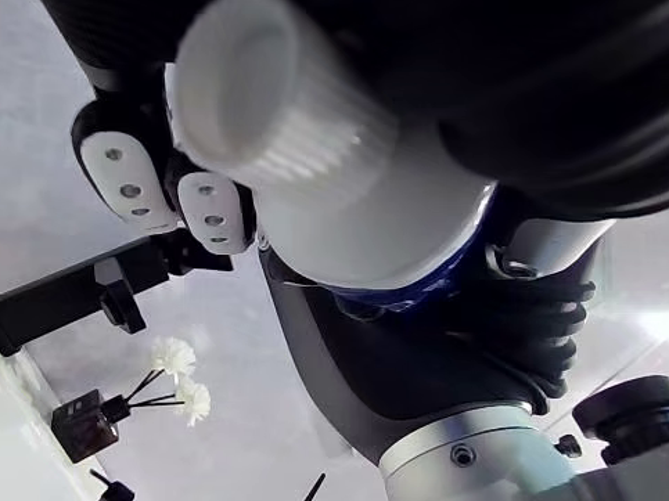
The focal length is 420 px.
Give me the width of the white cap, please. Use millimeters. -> approx. 36 millimeters
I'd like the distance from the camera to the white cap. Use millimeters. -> approx. 57 millimeters
